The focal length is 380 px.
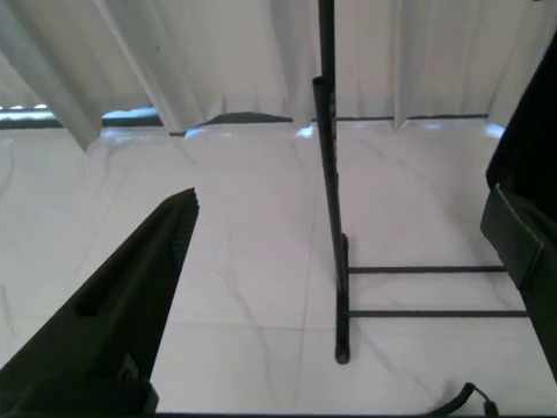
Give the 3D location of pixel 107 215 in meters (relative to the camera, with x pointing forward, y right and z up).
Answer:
(1.480, -0.644, -0.024)

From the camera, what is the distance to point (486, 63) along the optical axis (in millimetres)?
1333

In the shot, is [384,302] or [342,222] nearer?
[384,302]

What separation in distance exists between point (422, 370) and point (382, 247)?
15.51 inches

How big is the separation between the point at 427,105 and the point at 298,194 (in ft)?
2.181

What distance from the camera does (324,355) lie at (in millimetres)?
1037

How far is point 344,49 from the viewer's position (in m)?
1.370

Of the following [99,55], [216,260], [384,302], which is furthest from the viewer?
[99,55]

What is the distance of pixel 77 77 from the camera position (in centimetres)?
161.6

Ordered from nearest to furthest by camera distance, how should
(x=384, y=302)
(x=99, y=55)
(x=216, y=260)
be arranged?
(x=384, y=302), (x=216, y=260), (x=99, y=55)

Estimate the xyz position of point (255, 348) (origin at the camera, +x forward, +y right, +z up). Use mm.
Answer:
(1082, -61, -401)

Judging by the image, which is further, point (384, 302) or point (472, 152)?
point (472, 152)

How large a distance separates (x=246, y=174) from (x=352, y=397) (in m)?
0.885

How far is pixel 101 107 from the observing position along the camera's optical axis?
1744 millimetres

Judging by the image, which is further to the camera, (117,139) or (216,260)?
(117,139)

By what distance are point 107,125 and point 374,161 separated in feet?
4.010

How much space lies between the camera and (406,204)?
1.296 m

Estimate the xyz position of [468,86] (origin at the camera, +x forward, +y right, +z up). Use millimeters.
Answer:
(1410, 748, 483)

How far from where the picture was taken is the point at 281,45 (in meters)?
1.337

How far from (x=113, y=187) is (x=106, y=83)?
0.452m

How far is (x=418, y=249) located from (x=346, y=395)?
50.4 cm

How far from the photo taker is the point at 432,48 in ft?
4.339

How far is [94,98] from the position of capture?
1.709m
